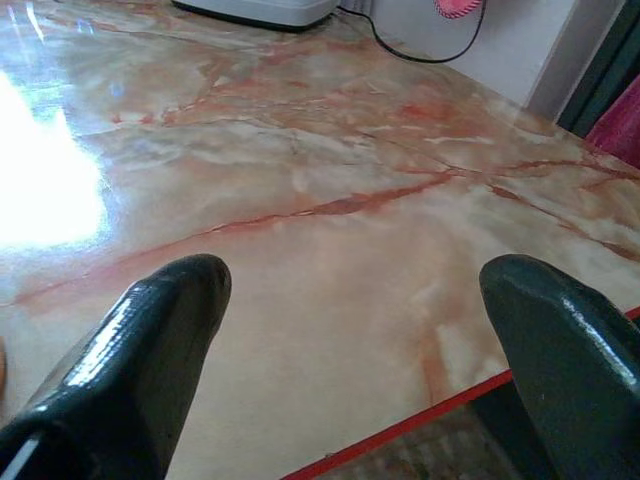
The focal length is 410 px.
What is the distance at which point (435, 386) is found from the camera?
7.18 inches

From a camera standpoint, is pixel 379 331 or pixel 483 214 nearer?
pixel 379 331

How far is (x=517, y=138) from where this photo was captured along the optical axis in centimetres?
40.8

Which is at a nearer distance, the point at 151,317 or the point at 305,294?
the point at 151,317

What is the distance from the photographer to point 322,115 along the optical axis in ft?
1.25

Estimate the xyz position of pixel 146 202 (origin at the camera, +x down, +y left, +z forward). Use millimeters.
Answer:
(-22, 108, 250)

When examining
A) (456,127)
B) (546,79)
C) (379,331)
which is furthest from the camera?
(546,79)

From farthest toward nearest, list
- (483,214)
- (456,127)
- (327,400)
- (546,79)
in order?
(546,79) → (456,127) → (483,214) → (327,400)

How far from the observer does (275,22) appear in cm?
57.0

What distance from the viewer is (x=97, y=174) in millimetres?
265

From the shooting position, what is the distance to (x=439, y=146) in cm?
36.7

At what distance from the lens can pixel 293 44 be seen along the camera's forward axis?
1.779 feet

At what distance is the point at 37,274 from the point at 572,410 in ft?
0.73

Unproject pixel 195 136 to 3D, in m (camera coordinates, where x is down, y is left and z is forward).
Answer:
(-0.081, 0.099, 0.320)

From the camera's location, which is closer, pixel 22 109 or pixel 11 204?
pixel 11 204

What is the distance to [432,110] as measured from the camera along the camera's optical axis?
43.2cm

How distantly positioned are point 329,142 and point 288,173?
0.06 metres

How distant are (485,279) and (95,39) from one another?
52.3 cm

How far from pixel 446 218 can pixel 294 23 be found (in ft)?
1.42

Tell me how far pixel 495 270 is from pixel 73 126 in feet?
1.07

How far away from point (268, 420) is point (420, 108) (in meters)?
0.37

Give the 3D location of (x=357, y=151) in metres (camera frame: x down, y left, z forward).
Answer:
(-0.072, -0.032, 0.337)

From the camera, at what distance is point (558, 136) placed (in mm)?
429
